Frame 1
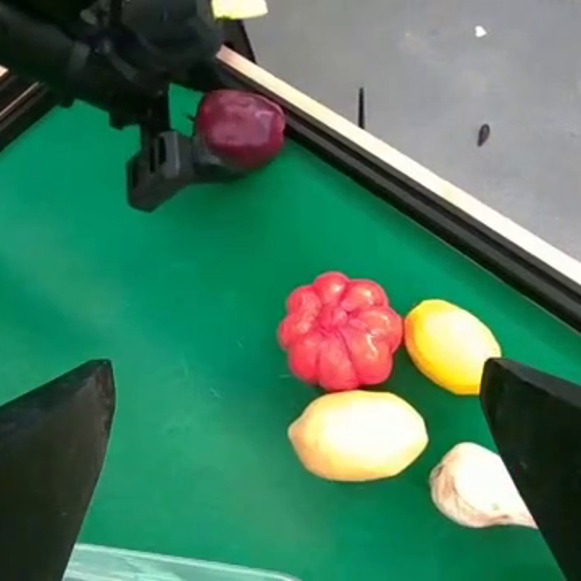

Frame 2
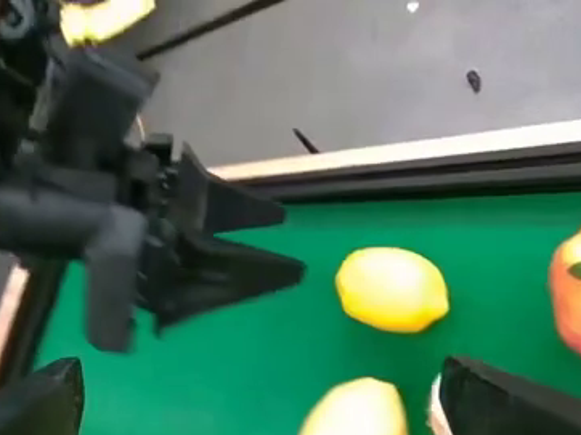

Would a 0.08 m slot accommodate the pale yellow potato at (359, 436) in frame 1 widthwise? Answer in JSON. {"result": true}
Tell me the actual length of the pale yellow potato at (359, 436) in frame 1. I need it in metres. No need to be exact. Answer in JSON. {"result_m": 0.08}
